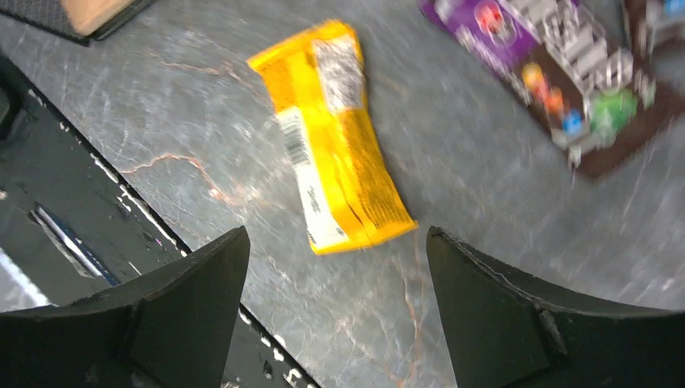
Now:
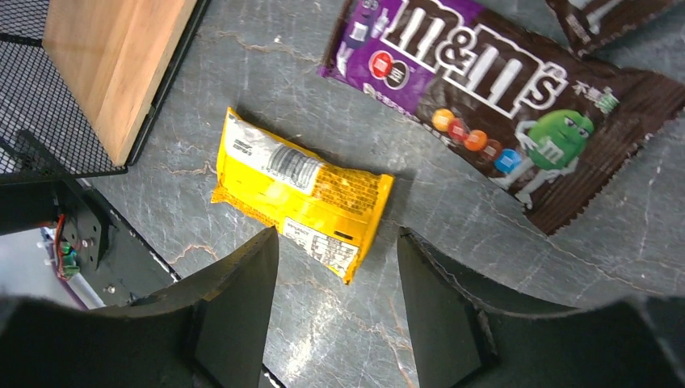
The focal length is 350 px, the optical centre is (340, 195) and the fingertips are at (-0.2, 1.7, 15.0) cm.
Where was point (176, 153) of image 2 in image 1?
[180, 43]
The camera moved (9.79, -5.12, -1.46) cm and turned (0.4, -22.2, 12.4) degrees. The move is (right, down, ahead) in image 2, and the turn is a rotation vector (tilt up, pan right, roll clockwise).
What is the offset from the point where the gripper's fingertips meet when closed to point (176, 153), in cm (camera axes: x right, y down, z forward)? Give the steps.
Match in image 1: (180, 43)
Lens distortion: small
With the camera's turn undone = (180, 43) rotated by (-0.4, 22.2, -12.4) degrees = (300, 82)
Disparity in x = 300 - 176 = 124 px
Pixels from centre = 300 - 340 = -40 px
Depth = (focal length · move right - pixels from centre · move ahead) / disparity = (350 · 9.79 - (-40) · (-1.46)) / 124 = (3426.5 - 58.4) / 124 = 3368.1 / 124 = 27.2 cm
Right of the camera = (x - centre x) · depth / focal length = (176 - 340) · 27.2 / 350 = -12.7 cm
Down from the camera = (y - centre y) · depth / focal length = (153 - 195) · 27.2 / 350 = -3.3 cm
Offset = (right, down, depth) - fingertips = (-12.7, -3.3, 27.2) - (-0.2, 1.7, 15.0) = (-12.5, -5.0, 12.2) cm
If I closed now, would that point be between the fingertips? no
